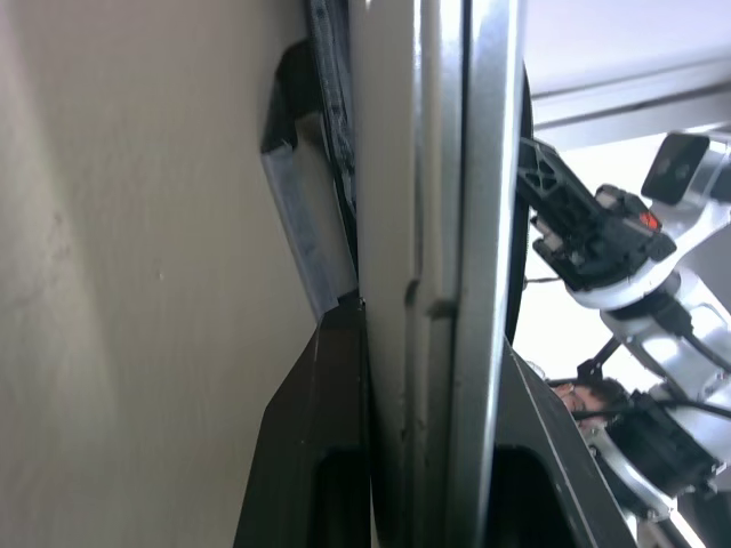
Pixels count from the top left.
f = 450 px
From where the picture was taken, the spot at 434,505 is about 0.06 m away.
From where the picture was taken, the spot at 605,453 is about 0.30 m away.
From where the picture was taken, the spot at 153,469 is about 0.10 m away.
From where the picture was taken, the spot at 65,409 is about 0.08 m away.
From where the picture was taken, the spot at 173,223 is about 0.12 m away.
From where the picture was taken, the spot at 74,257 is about 0.09 m away.
